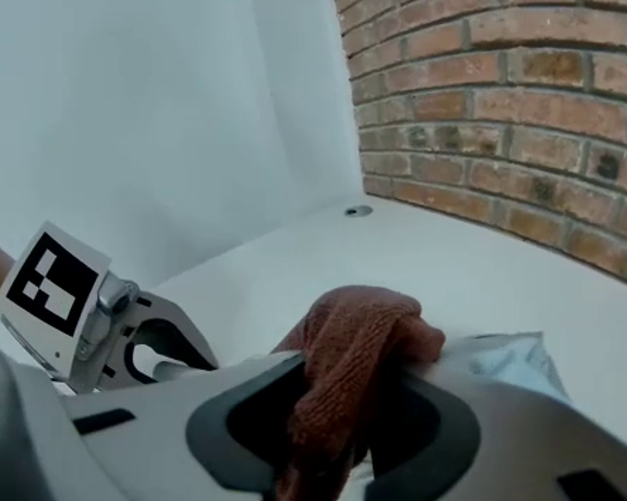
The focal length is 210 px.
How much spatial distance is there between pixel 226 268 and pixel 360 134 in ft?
1.474

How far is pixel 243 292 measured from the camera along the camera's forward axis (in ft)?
1.071

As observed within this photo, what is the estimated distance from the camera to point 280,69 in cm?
38.7

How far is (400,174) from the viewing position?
44.9 centimetres

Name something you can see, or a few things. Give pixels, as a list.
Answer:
- rust-brown cloth (356, 333)

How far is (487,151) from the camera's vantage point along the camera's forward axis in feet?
0.864

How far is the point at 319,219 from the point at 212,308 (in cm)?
30.1

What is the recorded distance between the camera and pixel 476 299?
8.20 inches

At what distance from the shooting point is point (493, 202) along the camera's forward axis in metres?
0.289

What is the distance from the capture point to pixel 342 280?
30.0 cm

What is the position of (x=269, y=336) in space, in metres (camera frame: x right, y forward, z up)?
(-0.054, 0.243, -0.102)

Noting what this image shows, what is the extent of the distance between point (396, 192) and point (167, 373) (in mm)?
534

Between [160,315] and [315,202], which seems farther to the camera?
[315,202]

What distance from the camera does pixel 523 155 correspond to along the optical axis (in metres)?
0.217

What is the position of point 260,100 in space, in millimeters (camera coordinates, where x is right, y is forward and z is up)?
(-119, 402, 319)

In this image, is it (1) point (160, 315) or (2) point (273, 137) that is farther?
(2) point (273, 137)

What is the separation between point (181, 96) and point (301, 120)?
10.29 inches

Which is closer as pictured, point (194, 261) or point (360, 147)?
point (194, 261)
